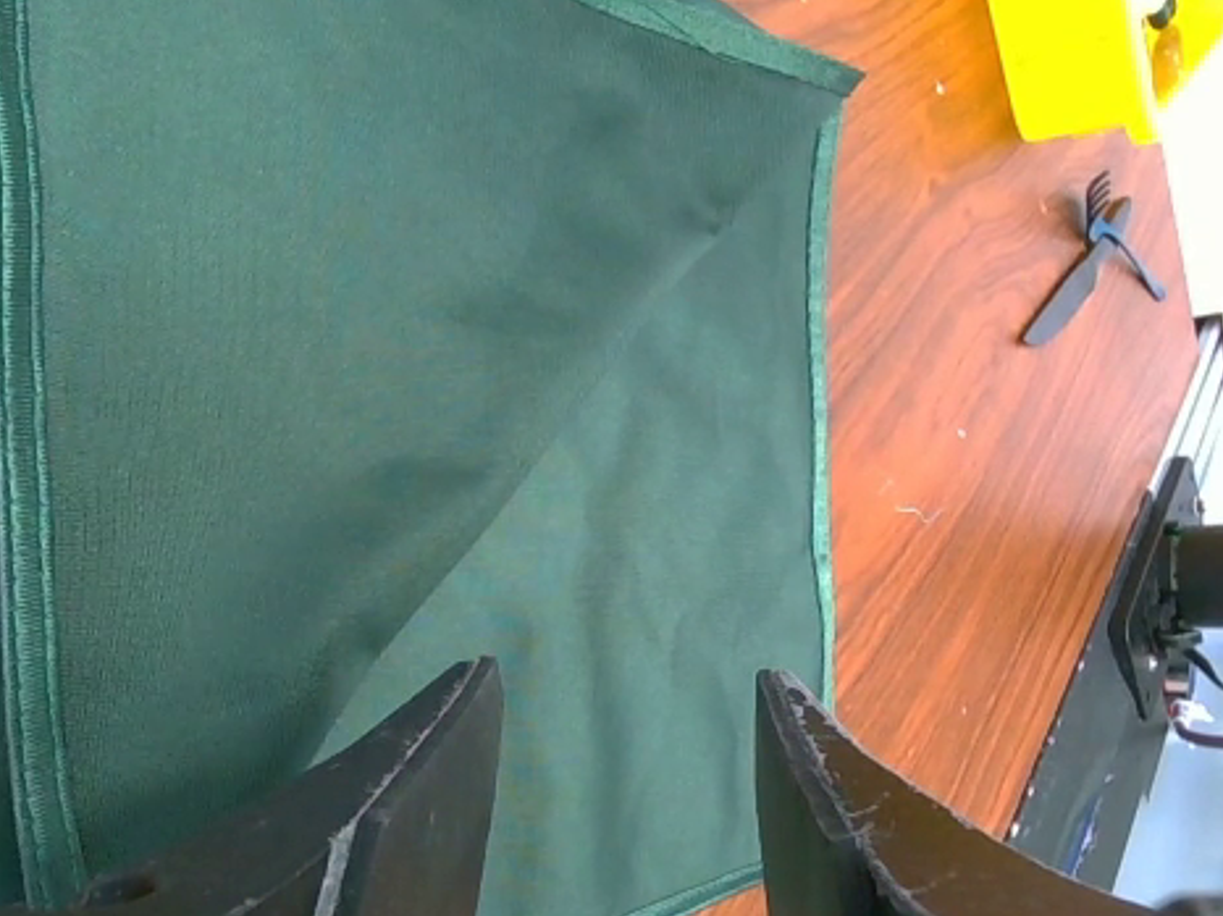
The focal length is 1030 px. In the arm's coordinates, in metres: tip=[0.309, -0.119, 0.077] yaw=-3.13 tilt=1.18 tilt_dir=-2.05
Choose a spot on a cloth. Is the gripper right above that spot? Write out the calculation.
Cloth: pixel (363, 229)
Spot straight below the gripper: (358, 675)
Gap right in the picture ≈ -0.004 m
Gap up in the picture ≈ 0.086 m
Picture right, in the arm's axes = (cos(yaw), sin(yaw)) = (cos(-3.13), sin(-3.13)) = (-1.000, -0.012)
Picture up, in the arm's axes = (-sin(yaw), cos(yaw)) = (0.012, -1.000)
Move = gap right * picture right + gap up * picture up = -0.004 * (-1.000, -0.012) + 0.086 * (0.012, -1.000) = (0.005, -0.086) m
New position = tip + move = (0.309, -0.119) + (0.005, -0.086) = (0.314, -0.205) m
Distance to move = sqrt(0.005^2 + (-0.086)^2) = 0.086 m
Lined up (within 0.02 m)? 0.086 >= 0.02, so no
